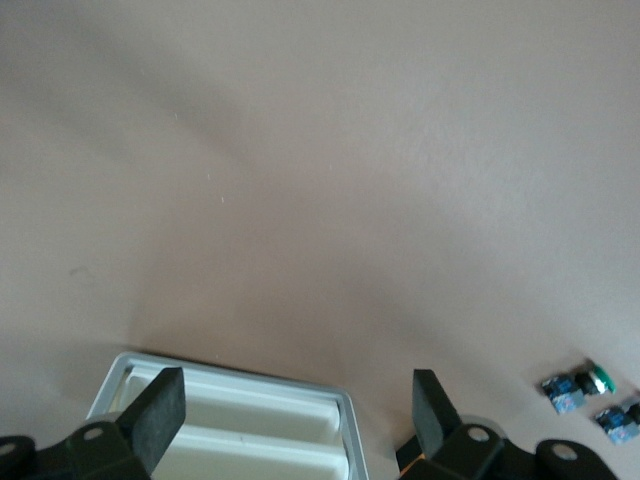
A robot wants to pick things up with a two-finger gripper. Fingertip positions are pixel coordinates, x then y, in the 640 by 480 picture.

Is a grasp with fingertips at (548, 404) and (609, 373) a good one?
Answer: Yes

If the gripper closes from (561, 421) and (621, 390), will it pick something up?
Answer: No

